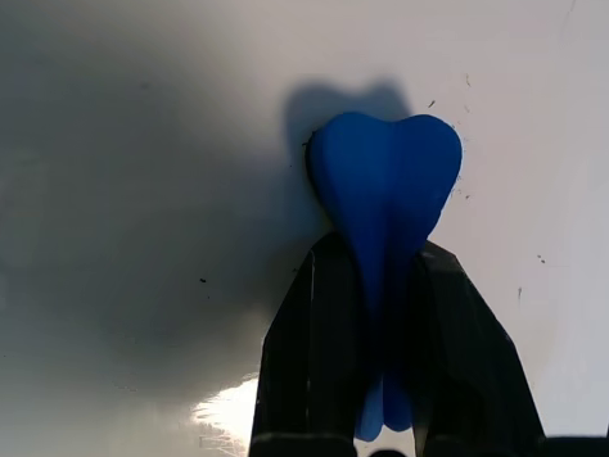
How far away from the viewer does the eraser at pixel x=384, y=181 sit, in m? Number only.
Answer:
0.109
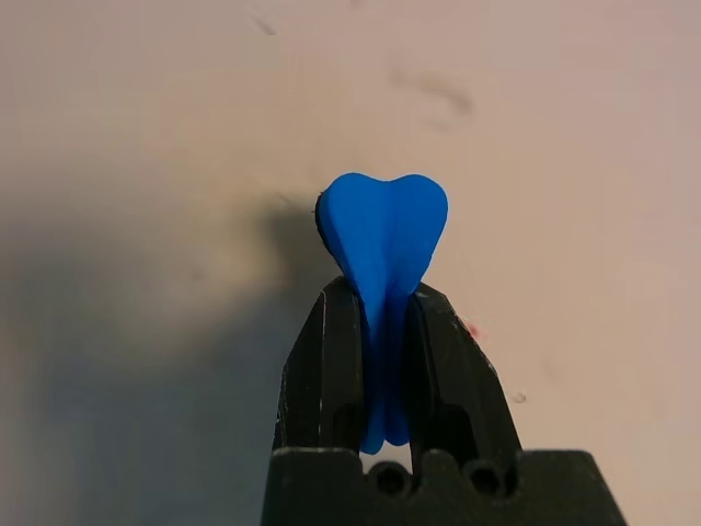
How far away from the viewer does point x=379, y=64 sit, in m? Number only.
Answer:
0.175
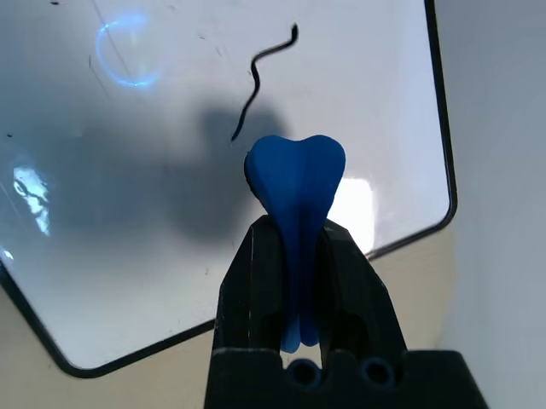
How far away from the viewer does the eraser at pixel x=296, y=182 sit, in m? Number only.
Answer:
0.108
